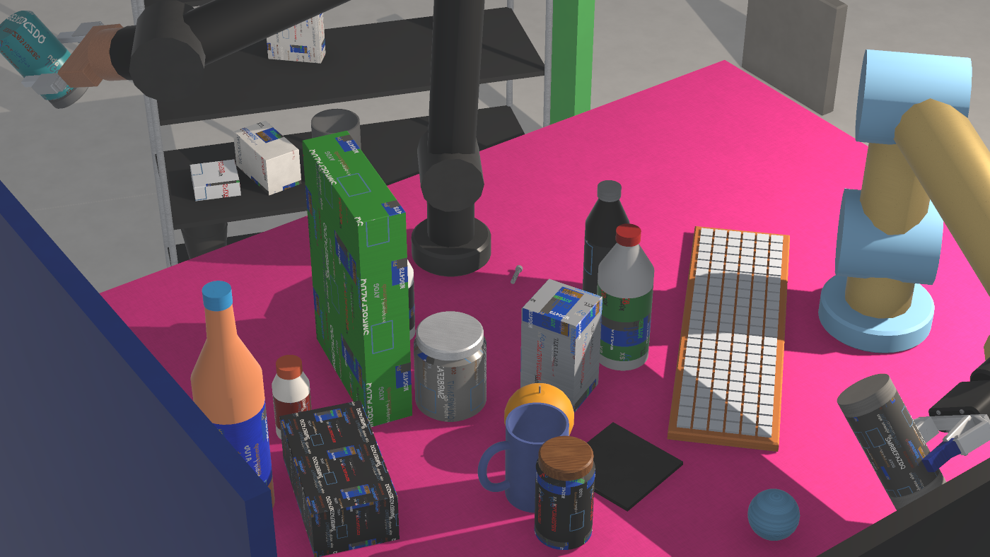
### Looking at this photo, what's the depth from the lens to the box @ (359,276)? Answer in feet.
Roughly 6.3 feet

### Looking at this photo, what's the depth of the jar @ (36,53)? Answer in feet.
Roughly 6.8 feet

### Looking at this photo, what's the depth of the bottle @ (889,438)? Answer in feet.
Roughly 5.5 feet

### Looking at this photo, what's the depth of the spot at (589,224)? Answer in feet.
Roughly 7.1 feet

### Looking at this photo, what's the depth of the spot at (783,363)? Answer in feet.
Roughly 7.0 feet

